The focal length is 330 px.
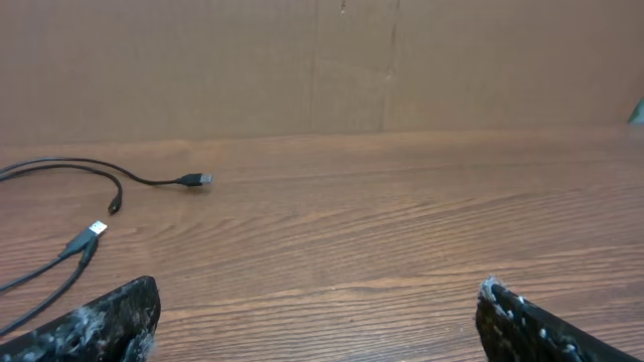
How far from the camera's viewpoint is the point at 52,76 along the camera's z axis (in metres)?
0.499

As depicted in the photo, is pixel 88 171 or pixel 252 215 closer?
pixel 252 215

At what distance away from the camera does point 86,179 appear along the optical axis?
0.453 metres

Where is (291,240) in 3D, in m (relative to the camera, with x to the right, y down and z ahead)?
(-0.036, 0.067, 0.368)

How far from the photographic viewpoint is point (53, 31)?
0.473 m

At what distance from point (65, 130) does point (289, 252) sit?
46.4 centimetres

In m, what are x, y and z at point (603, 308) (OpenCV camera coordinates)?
(0.268, 0.121, 0.309)

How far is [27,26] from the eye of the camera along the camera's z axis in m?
0.464

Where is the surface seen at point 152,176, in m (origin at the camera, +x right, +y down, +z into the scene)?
(-0.247, -0.007, 0.471)

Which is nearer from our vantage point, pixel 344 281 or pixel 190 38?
pixel 344 281

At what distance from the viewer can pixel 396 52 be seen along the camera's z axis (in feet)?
1.981

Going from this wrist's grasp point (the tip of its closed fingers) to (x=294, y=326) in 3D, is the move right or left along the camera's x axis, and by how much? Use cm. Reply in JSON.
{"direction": "left", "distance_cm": 2.3}

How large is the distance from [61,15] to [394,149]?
0.554 meters

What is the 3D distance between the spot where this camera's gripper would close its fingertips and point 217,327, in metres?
0.214

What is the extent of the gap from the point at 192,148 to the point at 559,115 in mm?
814

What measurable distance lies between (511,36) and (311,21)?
1.322 feet

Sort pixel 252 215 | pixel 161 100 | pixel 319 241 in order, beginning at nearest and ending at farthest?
pixel 319 241 < pixel 252 215 < pixel 161 100

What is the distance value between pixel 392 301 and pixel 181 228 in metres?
0.245

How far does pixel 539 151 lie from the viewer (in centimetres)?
63.2

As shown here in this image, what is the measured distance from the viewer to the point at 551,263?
0.357 m

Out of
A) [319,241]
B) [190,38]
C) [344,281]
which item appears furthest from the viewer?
[190,38]

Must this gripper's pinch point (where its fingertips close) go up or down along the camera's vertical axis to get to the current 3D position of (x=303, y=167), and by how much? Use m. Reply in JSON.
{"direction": "up", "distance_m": 0.056}

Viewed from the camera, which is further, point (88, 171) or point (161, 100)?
point (161, 100)

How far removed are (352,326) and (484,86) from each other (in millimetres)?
603

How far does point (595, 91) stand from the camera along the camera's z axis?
2.465 ft

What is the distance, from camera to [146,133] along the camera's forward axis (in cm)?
57.0

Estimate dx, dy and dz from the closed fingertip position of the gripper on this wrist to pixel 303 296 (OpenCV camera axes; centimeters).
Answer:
(-1.7, 7.2, 20.7)
